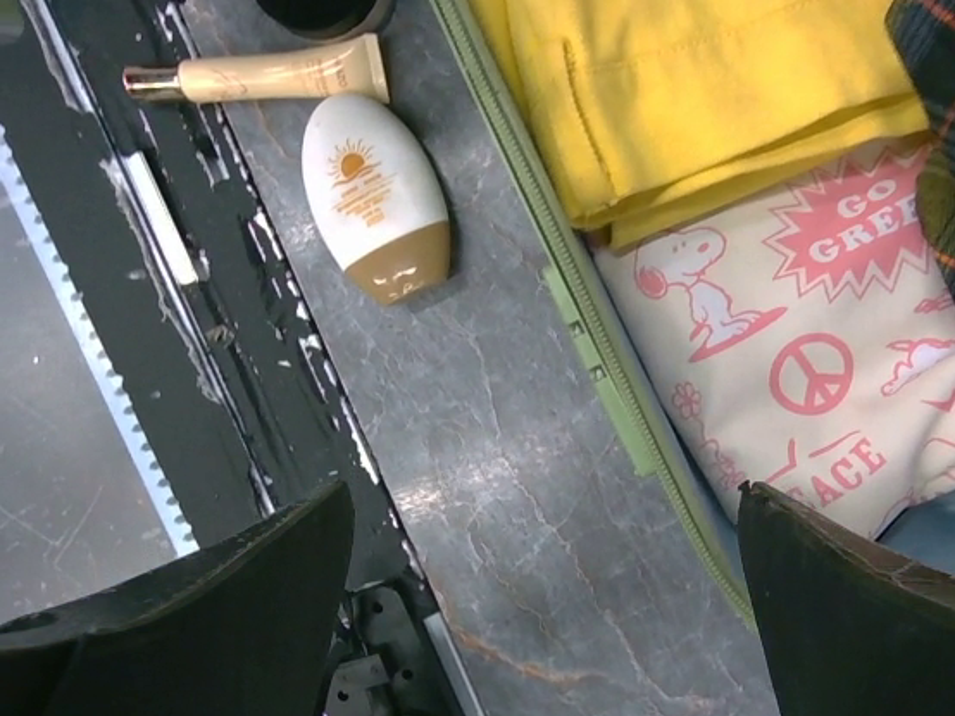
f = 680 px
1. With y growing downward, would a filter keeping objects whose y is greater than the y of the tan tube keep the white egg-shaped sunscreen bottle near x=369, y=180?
yes
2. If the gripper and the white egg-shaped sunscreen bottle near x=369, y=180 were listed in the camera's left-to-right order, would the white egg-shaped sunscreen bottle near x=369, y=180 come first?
yes
